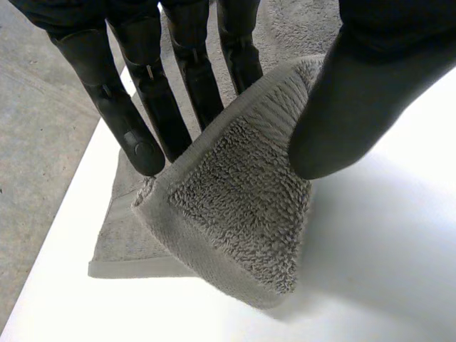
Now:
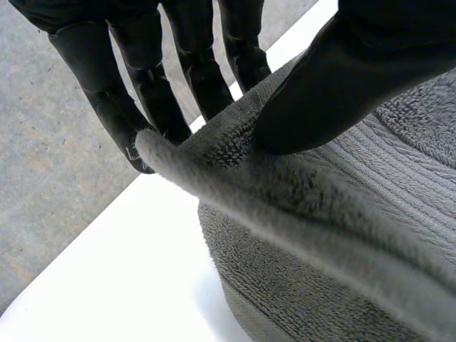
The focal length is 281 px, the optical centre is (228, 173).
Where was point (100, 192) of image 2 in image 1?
[25, 236]
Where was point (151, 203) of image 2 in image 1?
[85, 235]
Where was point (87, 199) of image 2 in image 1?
[15, 249]
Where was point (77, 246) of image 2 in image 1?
[25, 303]
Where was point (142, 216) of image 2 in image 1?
[81, 254]
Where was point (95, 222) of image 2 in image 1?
[35, 269]
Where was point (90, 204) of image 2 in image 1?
[20, 252]
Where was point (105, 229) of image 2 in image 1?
[48, 275]
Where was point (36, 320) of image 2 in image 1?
out of view
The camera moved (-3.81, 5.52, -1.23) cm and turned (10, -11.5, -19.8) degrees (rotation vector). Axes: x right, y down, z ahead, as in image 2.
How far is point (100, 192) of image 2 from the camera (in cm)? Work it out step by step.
Same point in image 1: (25, 236)
Lens distortion: small
With the camera's turn undone = (25, 236) rotated by (-10, 11.5, 19.8) degrees = (79, 219)
Shift in y = 219 - 192 = 27 px
Pixels from centre = 219 - 173 = 46 px
Depth = (focal length × move down - pixels from centre × move ahead) / shift = (281 × 5.52 - 46 × (-1.23)) / 27 = (1551.12 - (-56.58)) / 27 = 1607.7 / 27 = 59.5 cm
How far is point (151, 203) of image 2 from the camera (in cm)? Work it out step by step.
Same point in image 1: (85, 235)
Lens distortion: small
With the camera's turn undone = (85, 235) rotated by (-10, 11.5, 19.8) degrees = (126, 239)
Shift in y = 239 - 203 = 36 px
Pixels from centre = 239 - 173 = 66 px
Depth = (focal length × move down - pixels from centre × move ahead) / shift = (281 × 5.52 - 66 × (-1.23)) / 36 = (1551.12 - (-81.18)) / 36 = 1632.3 / 36 = 45.3 cm
